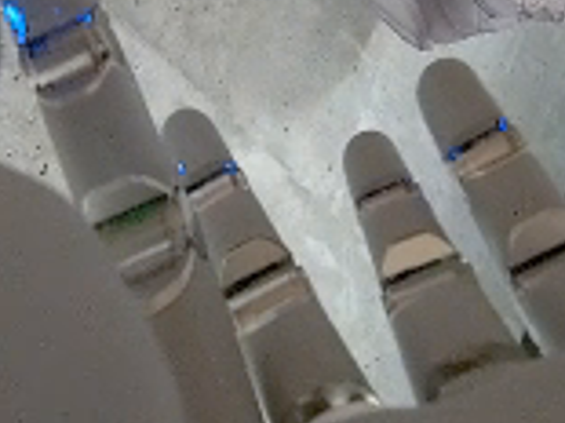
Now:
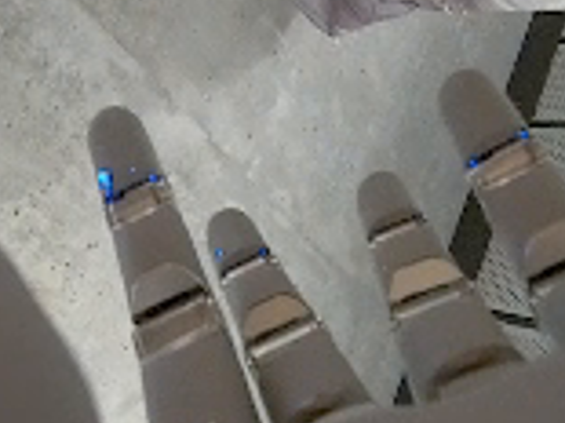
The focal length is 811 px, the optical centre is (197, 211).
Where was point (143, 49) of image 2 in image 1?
[213, 81]
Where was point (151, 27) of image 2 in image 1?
[221, 56]
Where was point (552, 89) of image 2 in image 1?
out of view
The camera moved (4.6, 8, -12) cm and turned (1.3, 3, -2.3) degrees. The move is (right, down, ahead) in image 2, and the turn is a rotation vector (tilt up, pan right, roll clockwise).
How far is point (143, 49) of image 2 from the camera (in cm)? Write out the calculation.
Match in image 1: (213, 81)
Lens distortion: small, but non-square pixels can throw off triangulation
Estimated depth ~ 108.2 cm
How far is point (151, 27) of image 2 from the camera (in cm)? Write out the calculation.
Match in image 1: (221, 56)
Lens distortion: small, but non-square pixels can throw off triangulation
Estimated depth ~ 108.7 cm
